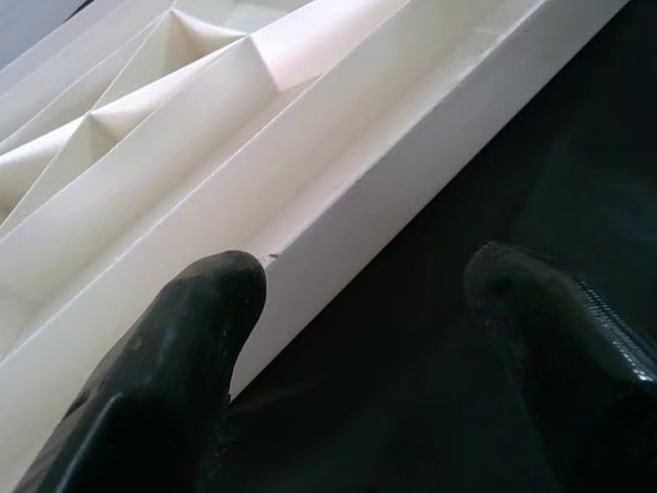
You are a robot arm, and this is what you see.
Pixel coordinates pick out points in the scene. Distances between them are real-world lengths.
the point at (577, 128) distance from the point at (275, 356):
15.4 cm
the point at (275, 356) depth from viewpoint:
16.4 cm
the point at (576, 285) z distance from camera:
7.0 cm
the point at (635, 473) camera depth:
5.6 cm
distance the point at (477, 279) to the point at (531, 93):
11.5 cm
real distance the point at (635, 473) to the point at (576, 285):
2.8 cm
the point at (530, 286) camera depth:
7.5 cm
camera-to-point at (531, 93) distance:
17.1 cm
